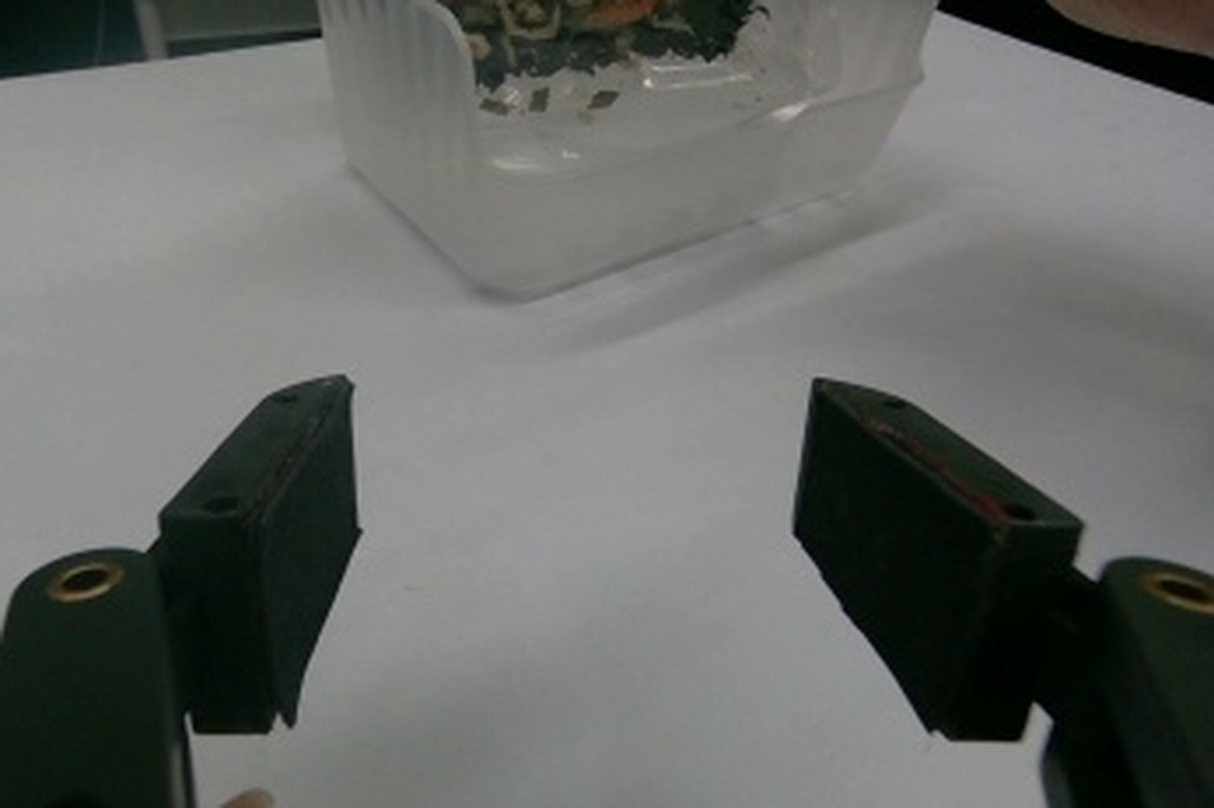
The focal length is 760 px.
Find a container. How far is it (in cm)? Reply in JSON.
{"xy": [551, 187], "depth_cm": 23.2}
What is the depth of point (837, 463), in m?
0.093
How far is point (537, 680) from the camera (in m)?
0.171
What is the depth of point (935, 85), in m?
0.461
